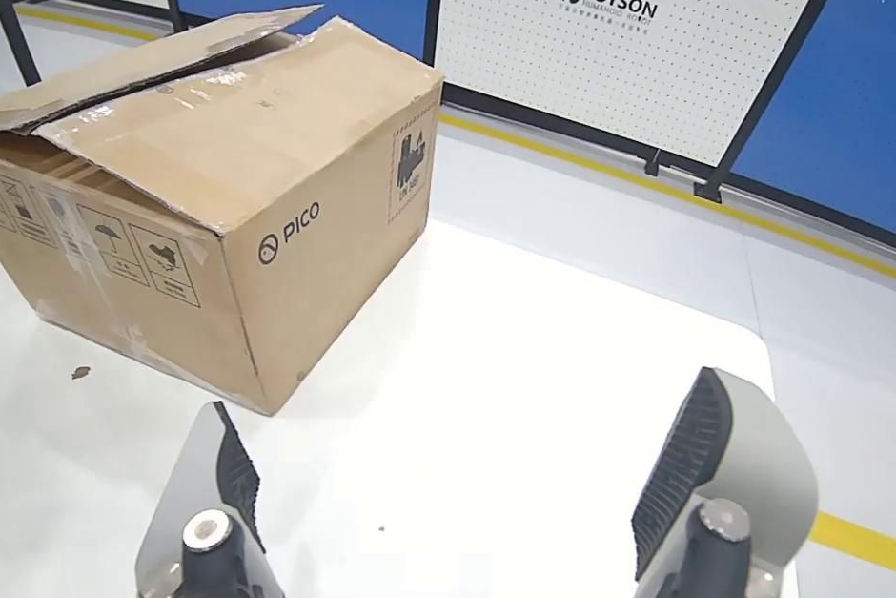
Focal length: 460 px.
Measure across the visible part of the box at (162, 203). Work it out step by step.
Physical span: about 30.6 cm
Opposite edges: (92, 338), (263, 13)
Apparent span = sqrt((263 - 92)^2 + (338 - 13)^2) = 367 px
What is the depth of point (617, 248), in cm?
179.0
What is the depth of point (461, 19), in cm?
207.7
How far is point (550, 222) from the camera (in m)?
1.819
